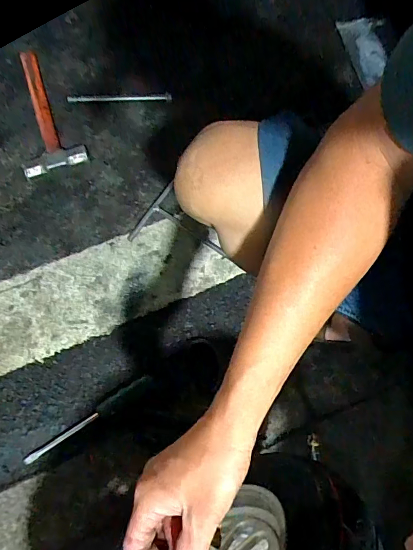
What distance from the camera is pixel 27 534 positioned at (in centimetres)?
55.7

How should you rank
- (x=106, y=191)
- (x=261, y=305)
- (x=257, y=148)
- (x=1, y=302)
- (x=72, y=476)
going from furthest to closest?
(x=106, y=191) → (x=1, y=302) → (x=72, y=476) → (x=257, y=148) → (x=261, y=305)

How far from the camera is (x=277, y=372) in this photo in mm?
301

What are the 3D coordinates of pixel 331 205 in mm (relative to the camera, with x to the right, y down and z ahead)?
(89, -50, 278)

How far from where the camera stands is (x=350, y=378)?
632 millimetres

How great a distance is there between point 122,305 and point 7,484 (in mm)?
313

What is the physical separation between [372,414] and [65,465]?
48.2cm

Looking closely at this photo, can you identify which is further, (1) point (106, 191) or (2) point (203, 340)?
(1) point (106, 191)

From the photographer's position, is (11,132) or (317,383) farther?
(11,132)

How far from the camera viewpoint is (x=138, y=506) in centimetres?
29.6

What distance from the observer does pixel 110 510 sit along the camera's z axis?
1.880 feet

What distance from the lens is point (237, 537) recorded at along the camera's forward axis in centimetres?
43.0

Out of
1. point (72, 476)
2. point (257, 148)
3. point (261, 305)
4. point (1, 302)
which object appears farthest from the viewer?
point (1, 302)

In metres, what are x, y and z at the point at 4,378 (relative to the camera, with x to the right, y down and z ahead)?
(-0.321, 0.166, 0.621)

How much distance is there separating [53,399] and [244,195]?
1.555ft

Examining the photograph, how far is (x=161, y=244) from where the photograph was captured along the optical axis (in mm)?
695

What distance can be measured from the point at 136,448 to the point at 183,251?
1.090 ft

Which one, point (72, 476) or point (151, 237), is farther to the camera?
point (151, 237)

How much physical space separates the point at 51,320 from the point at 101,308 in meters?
0.08

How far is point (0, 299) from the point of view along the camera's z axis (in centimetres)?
65.4

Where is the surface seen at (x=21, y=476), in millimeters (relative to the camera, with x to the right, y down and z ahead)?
(-278, 303, 585)

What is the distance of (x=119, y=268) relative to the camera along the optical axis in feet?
2.23

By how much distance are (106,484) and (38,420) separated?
14.3 cm
